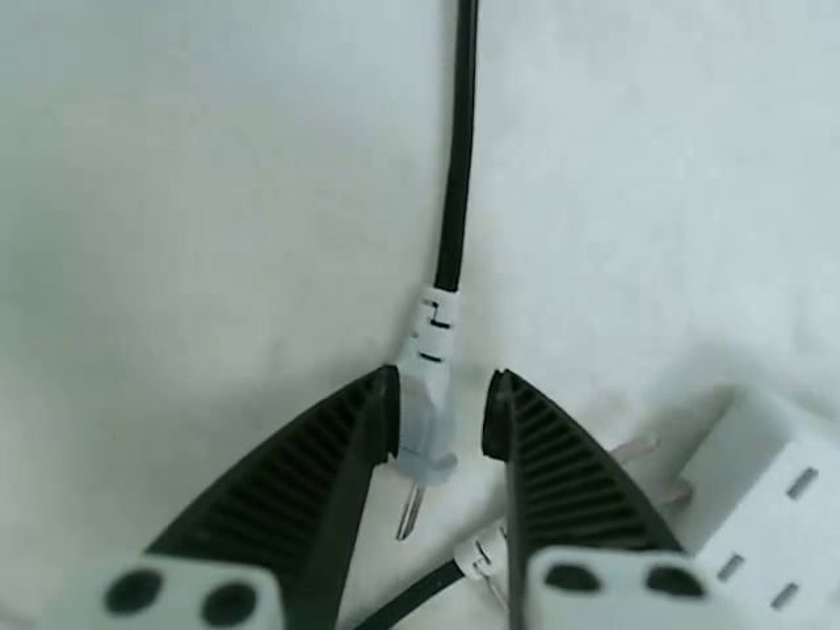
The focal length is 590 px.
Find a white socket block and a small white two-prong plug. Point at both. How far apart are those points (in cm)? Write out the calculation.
White socket block: at (775, 492), depth ≈ 12.2 cm
Small white two-prong plug: at (427, 395), depth ≈ 14.0 cm
Offset in the image plane ≈ 7.3 cm
Depth offset = 14.0 - 12.2 = 1.8 cm
Straight-line distance = √(offset in the image plane² + depth offset²) = √(7.3² + 1.8²) = 7.5 cm
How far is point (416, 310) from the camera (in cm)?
13.9
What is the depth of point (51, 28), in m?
0.127
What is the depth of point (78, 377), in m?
0.153
